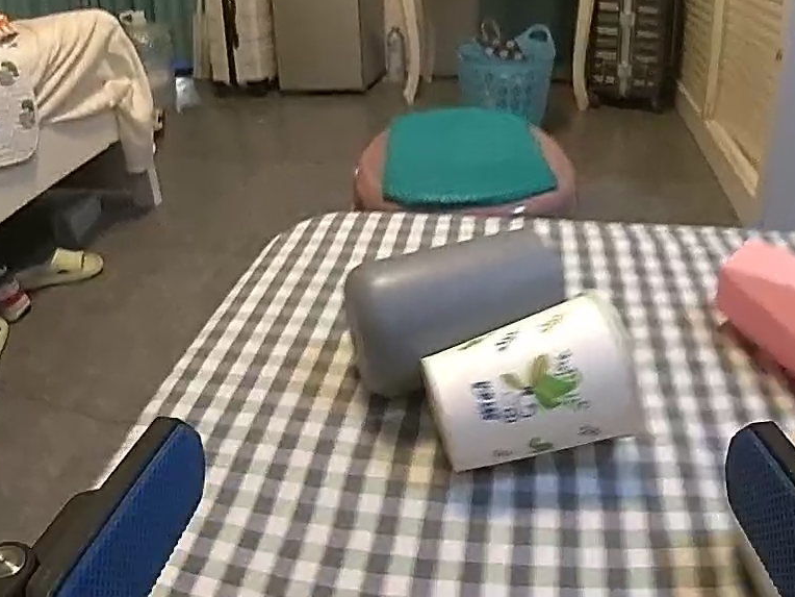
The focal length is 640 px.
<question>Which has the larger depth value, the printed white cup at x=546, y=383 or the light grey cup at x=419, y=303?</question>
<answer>light grey cup</answer>
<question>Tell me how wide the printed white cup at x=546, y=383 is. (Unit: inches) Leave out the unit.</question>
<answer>2.2</answer>
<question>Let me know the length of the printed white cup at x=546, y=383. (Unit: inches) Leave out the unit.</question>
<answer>3.3</answer>
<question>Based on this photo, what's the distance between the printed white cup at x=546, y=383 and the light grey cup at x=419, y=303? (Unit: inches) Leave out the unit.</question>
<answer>2.8</answer>
